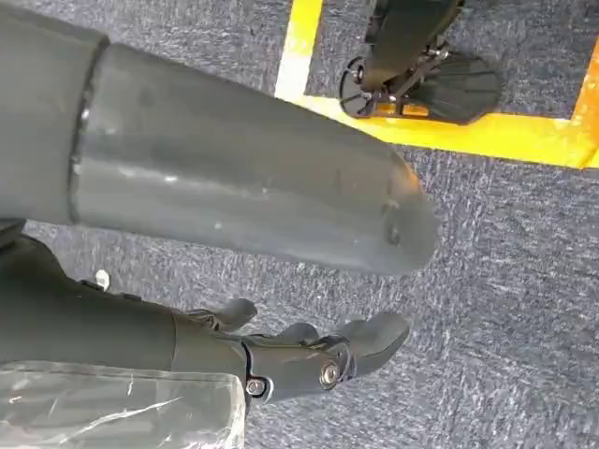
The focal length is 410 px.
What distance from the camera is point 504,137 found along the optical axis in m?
0.567

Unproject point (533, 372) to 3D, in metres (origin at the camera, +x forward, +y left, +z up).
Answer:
(0.554, -0.324, -0.205)

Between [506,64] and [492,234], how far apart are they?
240 mm

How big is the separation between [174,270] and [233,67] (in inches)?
16.75

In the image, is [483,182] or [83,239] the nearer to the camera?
[483,182]

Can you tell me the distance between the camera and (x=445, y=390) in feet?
2.003

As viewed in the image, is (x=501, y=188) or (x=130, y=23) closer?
(x=501, y=188)

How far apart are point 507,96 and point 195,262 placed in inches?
24.45

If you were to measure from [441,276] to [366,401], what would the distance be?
245 mm

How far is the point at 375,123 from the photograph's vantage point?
2.119 feet

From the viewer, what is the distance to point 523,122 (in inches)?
21.88

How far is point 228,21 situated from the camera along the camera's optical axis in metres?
0.774

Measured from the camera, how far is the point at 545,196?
54.5 cm

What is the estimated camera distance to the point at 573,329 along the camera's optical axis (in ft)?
1.742

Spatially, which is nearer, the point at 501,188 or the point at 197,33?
the point at 501,188

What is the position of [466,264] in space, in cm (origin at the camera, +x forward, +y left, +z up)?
(59.4, -24.5, -5.9)

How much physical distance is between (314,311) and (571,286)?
1.261ft

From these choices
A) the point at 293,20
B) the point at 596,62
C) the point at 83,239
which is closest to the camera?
the point at 596,62

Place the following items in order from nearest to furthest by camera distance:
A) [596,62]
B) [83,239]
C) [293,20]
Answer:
[596,62] → [293,20] → [83,239]

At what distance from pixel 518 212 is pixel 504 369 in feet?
0.731

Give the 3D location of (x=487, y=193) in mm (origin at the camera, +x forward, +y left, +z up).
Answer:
(580, -269, 45)

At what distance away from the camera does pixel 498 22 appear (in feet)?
1.864

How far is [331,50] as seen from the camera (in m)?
0.690
